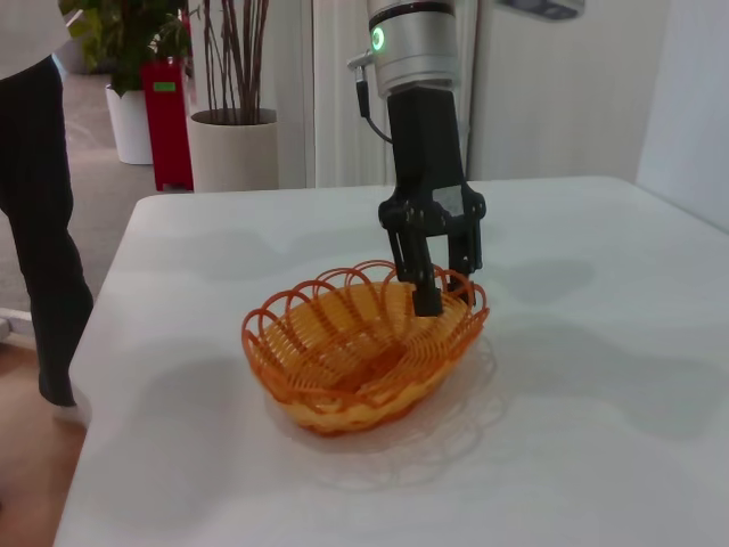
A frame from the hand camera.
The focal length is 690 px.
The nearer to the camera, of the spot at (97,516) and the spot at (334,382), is the spot at (97,516).
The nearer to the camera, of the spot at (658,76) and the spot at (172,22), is the spot at (658,76).
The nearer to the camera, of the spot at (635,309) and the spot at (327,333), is the spot at (327,333).
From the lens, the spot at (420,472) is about 0.358 metres away.
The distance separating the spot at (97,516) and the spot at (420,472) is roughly 0.158 metres.
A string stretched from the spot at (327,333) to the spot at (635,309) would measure 0.245 metres.
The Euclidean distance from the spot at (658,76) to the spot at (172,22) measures 1.968 metres.
